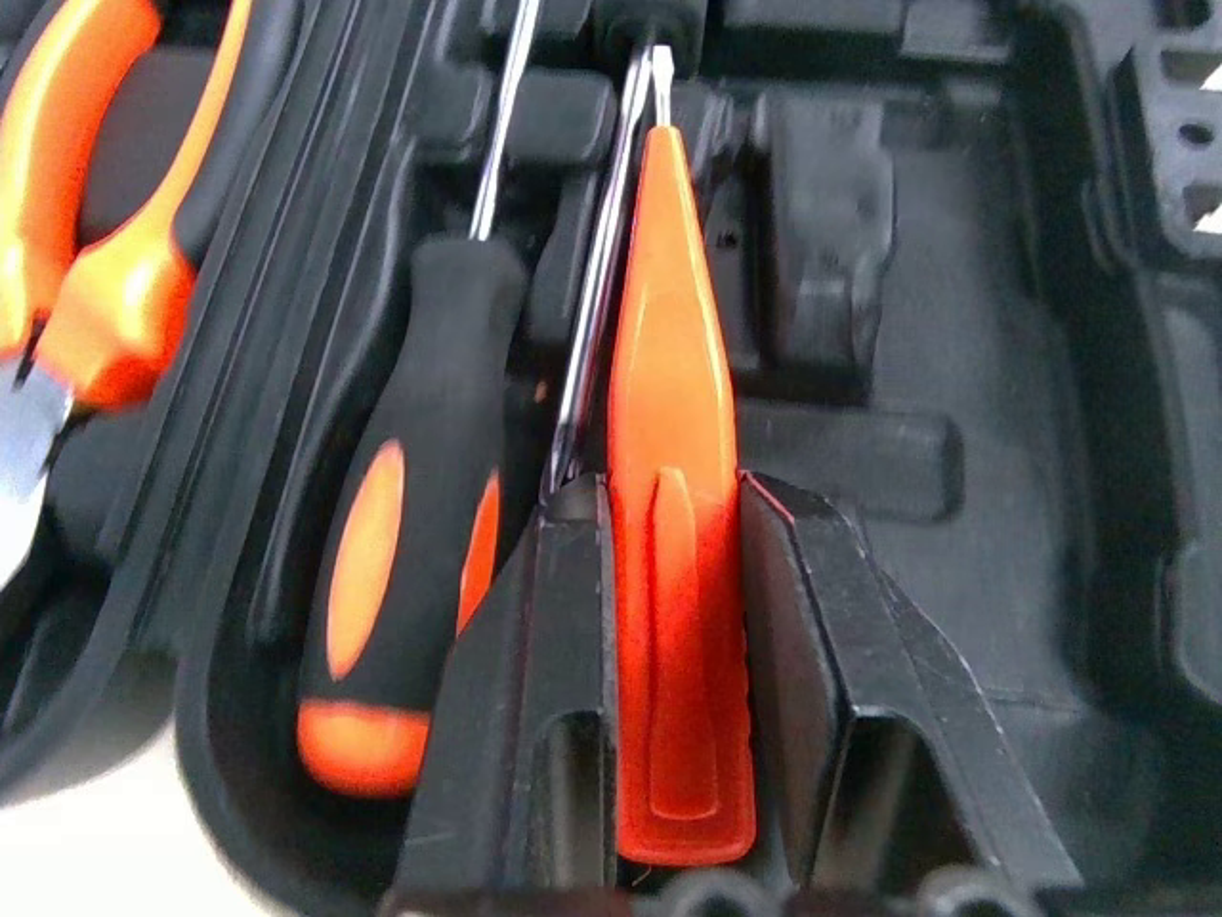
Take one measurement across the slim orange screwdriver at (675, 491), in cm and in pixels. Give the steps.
Real span: about 1.5 cm
Endpoints: (610, 494), (738, 490)
Apparent span = sqrt((738 - 610)^2 + (494 - 490)^2) = 128 px
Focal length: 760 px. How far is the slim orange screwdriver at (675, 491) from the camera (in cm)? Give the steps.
Distance = focal length * real span / apparent span = 760 * 1.5 / 128 = 8.9 cm
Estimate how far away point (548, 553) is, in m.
0.08
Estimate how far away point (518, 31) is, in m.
0.13
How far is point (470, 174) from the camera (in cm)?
12.6
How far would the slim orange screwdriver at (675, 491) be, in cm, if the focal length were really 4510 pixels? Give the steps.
Distance = focal length * real span / apparent span = 4510 * 1.5 / 128 = 52.9 cm
